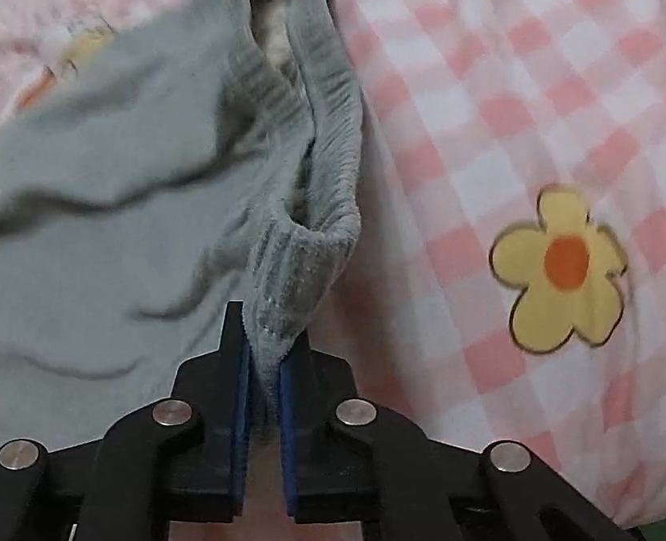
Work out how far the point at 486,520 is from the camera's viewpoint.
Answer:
roughly 0.072 m
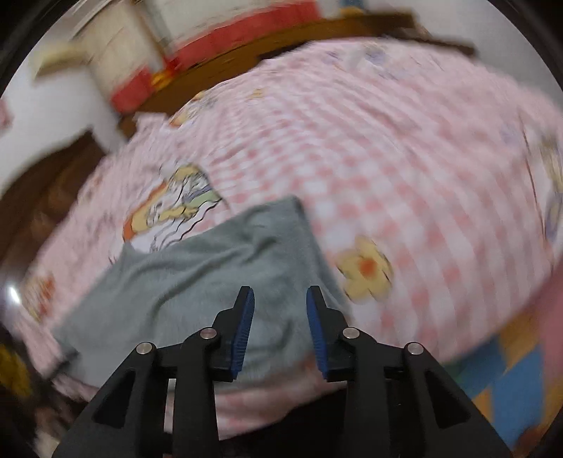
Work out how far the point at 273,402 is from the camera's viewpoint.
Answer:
roughly 0.144 m
